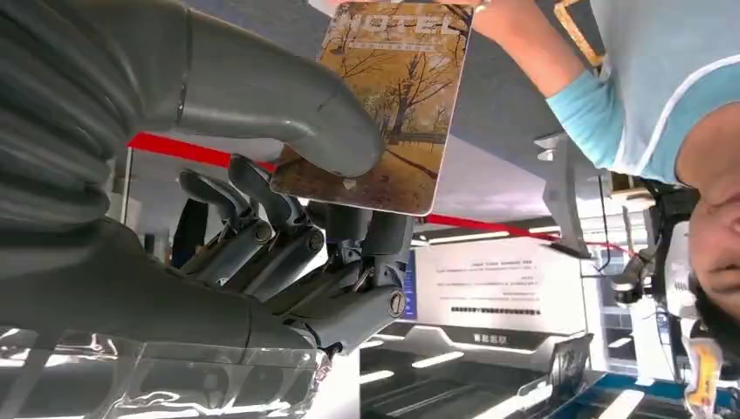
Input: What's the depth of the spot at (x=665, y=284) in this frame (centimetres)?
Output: 162.0 cm
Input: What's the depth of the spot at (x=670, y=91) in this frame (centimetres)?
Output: 53.1 cm
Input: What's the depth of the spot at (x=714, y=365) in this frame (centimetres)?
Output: 132.7 cm
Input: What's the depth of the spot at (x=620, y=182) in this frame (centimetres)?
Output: 203.0 cm
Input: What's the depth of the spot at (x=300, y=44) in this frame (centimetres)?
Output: 189.3 cm
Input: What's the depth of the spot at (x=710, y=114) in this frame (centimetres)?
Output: 50.8 cm
